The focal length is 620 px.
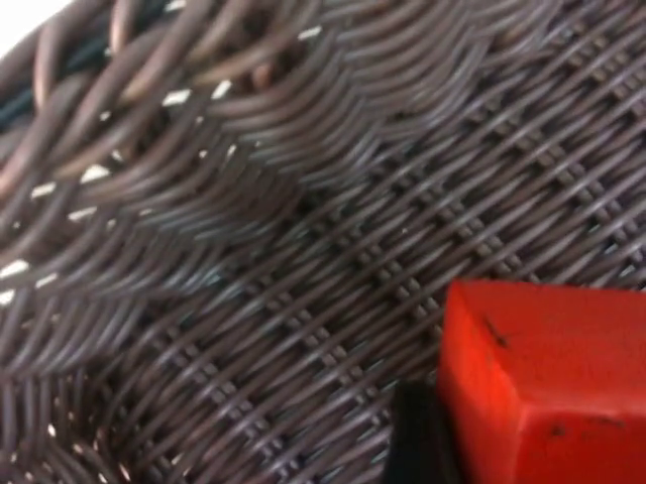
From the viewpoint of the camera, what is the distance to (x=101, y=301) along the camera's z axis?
12.4cm

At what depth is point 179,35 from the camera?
0.081 meters

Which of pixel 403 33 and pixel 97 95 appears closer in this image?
pixel 97 95

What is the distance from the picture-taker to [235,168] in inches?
4.50

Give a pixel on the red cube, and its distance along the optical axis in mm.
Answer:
(550,388), 69 mm

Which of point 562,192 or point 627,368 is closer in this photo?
point 627,368

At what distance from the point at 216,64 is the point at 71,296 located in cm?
5.6

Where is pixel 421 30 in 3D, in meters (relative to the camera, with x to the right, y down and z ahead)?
(0.017, -0.039, 0.110)

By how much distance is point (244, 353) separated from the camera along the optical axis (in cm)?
13.6

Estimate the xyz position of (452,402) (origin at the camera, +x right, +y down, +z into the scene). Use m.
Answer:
(0.017, 0.021, 0.087)

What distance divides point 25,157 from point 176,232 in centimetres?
4.0

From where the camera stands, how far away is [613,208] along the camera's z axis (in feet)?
0.437

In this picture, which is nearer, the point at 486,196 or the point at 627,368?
the point at 627,368

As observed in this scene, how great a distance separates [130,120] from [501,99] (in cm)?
8.1

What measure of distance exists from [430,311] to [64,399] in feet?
0.260

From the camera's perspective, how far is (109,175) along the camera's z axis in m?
0.096

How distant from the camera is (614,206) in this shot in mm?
133

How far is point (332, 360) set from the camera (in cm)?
13.5
